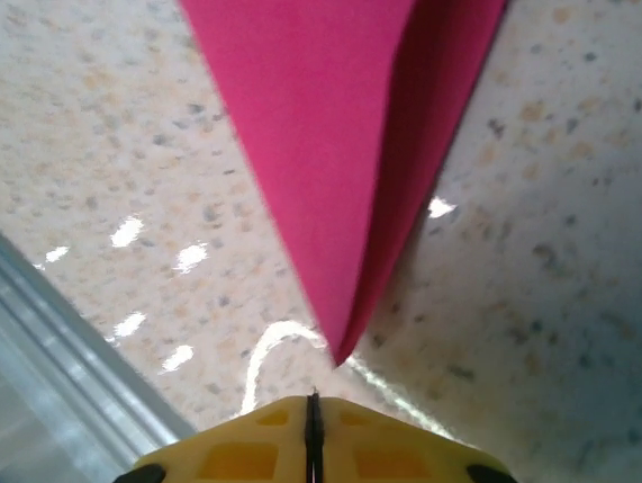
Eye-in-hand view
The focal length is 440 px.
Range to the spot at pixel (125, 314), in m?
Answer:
roughly 0.159 meters
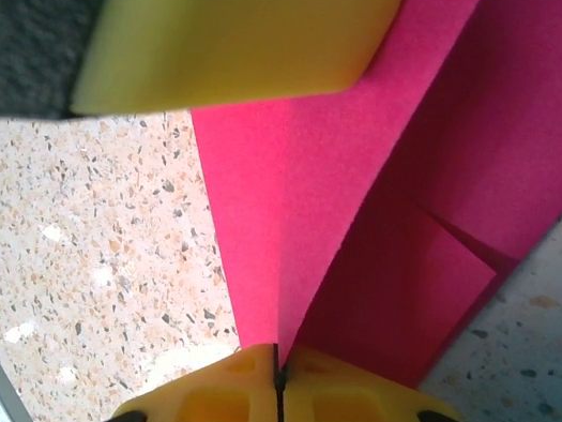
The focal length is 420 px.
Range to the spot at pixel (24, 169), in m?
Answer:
roughly 0.162 meters
